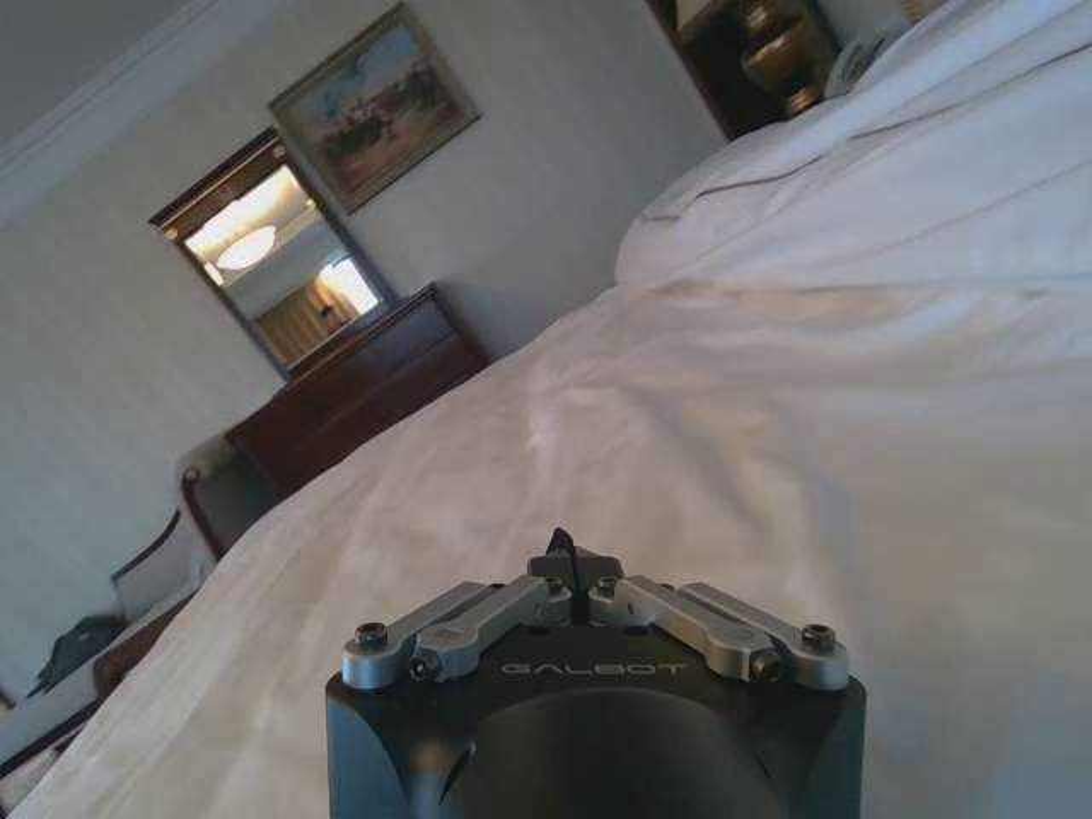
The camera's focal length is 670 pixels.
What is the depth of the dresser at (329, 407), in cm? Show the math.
Actual size ≈ 106.8 cm
Edge pixels: (249, 459), (460, 323)
Size in pixels = √((460 − 249)² + (459 − 323)²) = 251 px
Distance = focal length × actual size / size in pixels = 670 × 106.8 / 251 = 285.1 cm
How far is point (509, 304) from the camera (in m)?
3.19
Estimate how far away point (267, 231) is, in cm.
302.0
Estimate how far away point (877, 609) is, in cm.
24.4
